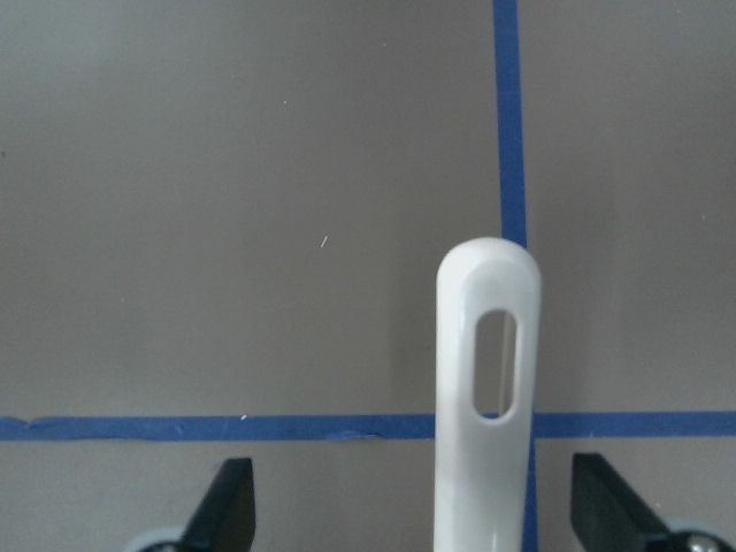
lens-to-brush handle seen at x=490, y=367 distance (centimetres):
21.0
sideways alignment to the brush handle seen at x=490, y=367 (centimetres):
3.5 right
